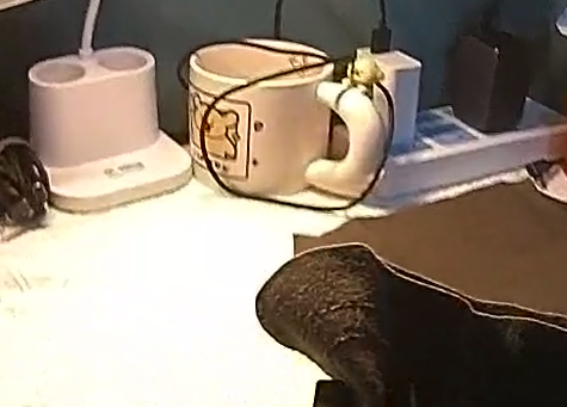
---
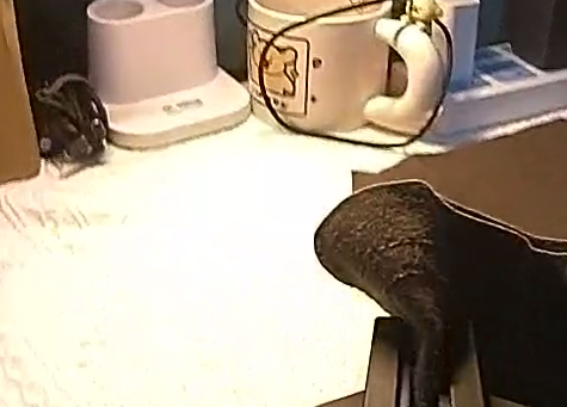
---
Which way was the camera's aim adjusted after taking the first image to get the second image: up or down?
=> Down.
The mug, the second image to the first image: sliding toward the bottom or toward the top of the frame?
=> Toward the bottom.
